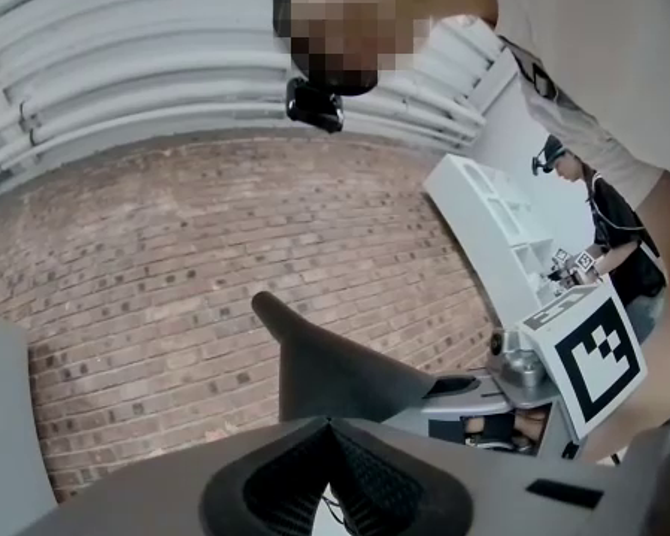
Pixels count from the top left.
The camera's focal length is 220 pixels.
1. Compute the depth of the point at (143, 161) in camera coordinates.
0.96m
2. Kindly provide the distance between the point at (460, 220) and the point at (170, 335).
1.55m
3. In this picture, how far from the camera is the point at (363, 208)?
1.25m
4. I want to know how far the point at (394, 156) is from the camera.
1.72m
